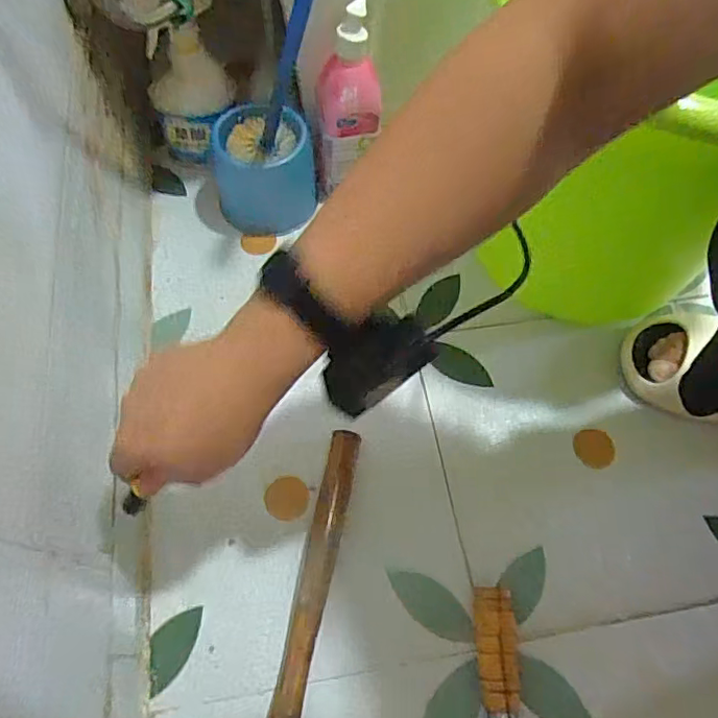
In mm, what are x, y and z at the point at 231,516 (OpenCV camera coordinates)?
(-115, 141, 526)

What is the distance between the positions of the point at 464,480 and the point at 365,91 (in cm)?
40.2

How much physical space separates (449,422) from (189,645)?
30.3 cm

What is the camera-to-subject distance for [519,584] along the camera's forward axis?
0.509 meters

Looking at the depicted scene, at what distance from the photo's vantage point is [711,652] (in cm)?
49.0

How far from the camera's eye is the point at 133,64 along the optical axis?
1.981 ft

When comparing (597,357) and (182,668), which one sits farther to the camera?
(597,357)

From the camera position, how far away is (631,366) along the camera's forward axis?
588mm

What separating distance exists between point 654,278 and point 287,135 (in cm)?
41.5

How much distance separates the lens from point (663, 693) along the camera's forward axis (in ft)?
1.562

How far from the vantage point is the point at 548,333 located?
0.627 m

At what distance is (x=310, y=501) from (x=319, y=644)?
119 millimetres

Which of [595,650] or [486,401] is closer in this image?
[595,650]

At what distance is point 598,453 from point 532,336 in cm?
13.9

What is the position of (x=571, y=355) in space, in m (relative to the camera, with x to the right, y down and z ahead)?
(0.231, -0.004, 0.629)

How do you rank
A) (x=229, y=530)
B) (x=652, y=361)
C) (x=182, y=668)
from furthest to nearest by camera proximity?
(x=652, y=361) → (x=229, y=530) → (x=182, y=668)

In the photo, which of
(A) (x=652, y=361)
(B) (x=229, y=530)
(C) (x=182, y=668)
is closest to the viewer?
(C) (x=182, y=668)

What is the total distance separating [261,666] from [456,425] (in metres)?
0.275

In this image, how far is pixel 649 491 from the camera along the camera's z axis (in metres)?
0.556

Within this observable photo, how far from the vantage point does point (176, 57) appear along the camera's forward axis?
61.6cm

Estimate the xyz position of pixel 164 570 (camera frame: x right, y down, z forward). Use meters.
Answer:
(-0.166, 0.180, 0.499)

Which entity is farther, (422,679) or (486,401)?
(486,401)

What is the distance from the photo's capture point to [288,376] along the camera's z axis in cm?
31.5
